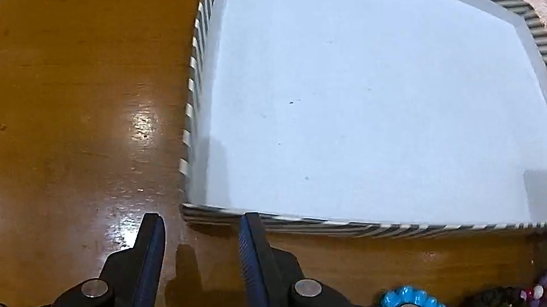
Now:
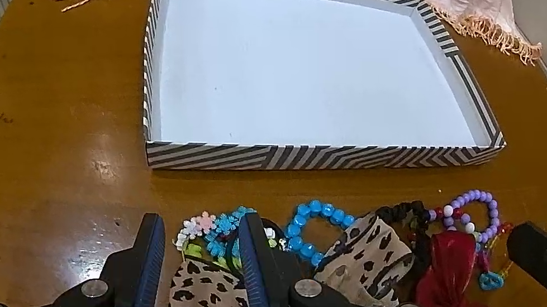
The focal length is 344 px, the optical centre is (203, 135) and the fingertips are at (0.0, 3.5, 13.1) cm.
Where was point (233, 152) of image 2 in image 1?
[318, 227]
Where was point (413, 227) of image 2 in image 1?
out of view
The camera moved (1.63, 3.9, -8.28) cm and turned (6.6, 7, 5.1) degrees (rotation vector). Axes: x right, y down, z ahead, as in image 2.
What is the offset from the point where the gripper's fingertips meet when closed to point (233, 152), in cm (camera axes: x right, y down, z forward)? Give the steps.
Match in image 1: (318, 227)
Lens distortion: small
Corrected for the turn = (318, 227) rotated by (-6.6, -7, -5.1) degrees = (286, 258)
Parallax in y = 258 - 152 = 106 px
Pixels from centre = 258 - 135 = 123 px
Depth = (focal length * move down - pixels from centre * move ahead) / parallax = (344 * 3.9 - 123 * (-8.28)) / 106 = (1341.6 - (-1018.44)) / 106 = 2360.04 / 106 = 22.3 cm
Right of the camera = (x - centre x) * depth / focal length = (233 - 203) * 22.3 / 344 = 1.9 cm
Down from the camera = (y - centre y) * depth / focal length = (152 - 135) * 22.3 / 344 = 1.1 cm
Offset = (right, down, depth) - fingertips = (1.9, 1.1, 22.3) - (0.0, 3.5, 13.1) = (1.9, -2.4, 9.2) cm
Between the fingers? no
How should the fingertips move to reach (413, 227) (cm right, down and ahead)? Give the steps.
Match in image 1: out of view, so can't triangulate
Depth by eye ~ 21.7 cm
Right of the camera ~ 15.8 cm
Down from the camera ~ 6.9 cm
Offset = (right, down, depth) - fingertips = (15.8, 6.9, 21.7) - (0.0, 3.5, 13.1) = (15.8, 3.4, 8.6) cm
Between the fingers? no
